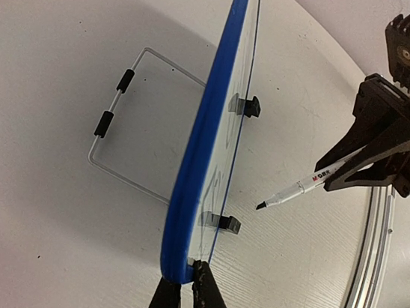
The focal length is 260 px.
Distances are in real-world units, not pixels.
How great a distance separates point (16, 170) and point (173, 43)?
253 mm

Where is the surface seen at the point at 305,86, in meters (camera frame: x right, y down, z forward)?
(0.188, -0.122, 0.437)

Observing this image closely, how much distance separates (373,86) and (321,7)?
53.6cm

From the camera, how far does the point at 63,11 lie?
264mm

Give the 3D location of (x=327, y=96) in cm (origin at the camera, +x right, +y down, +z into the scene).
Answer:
(24.8, -11.3, 46.5)

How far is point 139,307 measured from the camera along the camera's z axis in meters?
0.211

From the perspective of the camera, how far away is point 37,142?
213 mm

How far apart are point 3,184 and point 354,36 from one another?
2.650 ft

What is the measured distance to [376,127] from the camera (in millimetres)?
175

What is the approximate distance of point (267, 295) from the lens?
276 mm

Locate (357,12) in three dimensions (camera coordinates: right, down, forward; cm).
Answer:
(41.3, -36.3, 52.1)

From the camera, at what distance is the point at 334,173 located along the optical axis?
168 millimetres

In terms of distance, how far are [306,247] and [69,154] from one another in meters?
0.320

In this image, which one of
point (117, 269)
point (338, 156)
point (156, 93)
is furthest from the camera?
point (156, 93)

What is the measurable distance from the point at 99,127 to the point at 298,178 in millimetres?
276

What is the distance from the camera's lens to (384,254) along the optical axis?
0.396 m

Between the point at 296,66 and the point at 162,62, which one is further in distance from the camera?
the point at 296,66

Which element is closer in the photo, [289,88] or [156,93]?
[156,93]

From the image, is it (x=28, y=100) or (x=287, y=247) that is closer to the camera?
(x=28, y=100)

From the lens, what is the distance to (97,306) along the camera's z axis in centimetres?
19.5

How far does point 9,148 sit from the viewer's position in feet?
0.648

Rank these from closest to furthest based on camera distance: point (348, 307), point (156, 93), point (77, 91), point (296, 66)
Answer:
1. point (77, 91)
2. point (156, 93)
3. point (348, 307)
4. point (296, 66)

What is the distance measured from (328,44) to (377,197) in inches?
15.23
